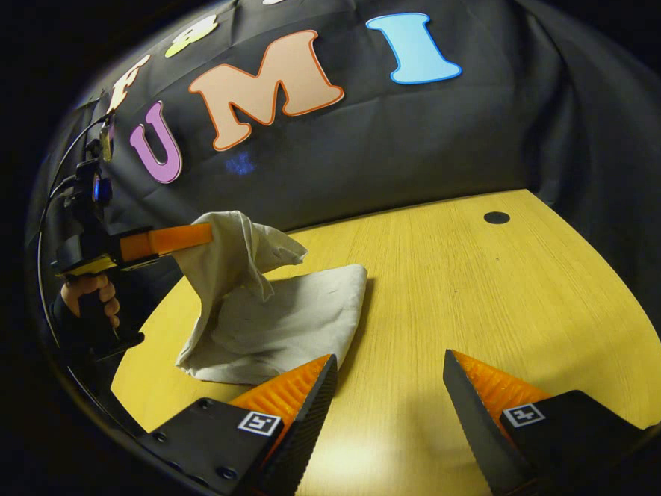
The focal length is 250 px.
* **the trousers at pixel (277, 312)/the table at pixel (502, 305) closer to camera:** table
* **camera-to-point at (556, 296) distance (cm):** 20.3
* **depth at the point at (503, 400) (cm):** 6.5
* **deeper object, the point at (559, 246) vs the point at (514, 199):** point at (514, 199)
* **3D distance between the point at (514, 199) and the point at (475, 230) (cm):** 20.6
* **the point at (466, 116) z-depth (cm):** 42.6
